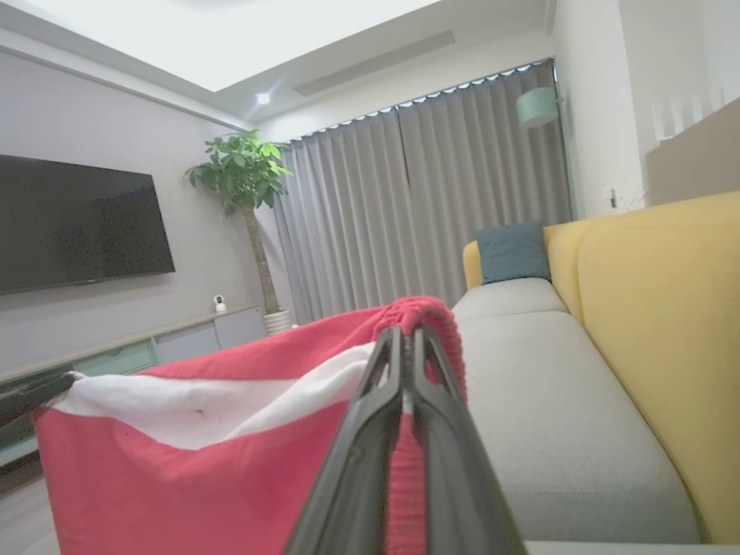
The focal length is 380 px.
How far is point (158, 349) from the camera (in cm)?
227.1
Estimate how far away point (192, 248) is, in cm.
301.8
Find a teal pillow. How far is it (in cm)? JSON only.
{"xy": [512, 243], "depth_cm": 262.7}
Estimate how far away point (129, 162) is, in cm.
262.4
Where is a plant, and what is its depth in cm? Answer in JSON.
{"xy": [240, 172], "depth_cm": 327.1}
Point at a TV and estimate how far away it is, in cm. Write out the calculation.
Position in the image: (49, 224)
Edges: (40, 159), (56, 286)
Size in pixels = √((56 − 40)² + (286 − 159)²) = 128 px
True size ≈ 71.9 cm
Depth = focal length × true size / size in pixels = 380 × 71.9 / 128 = 213.5 cm
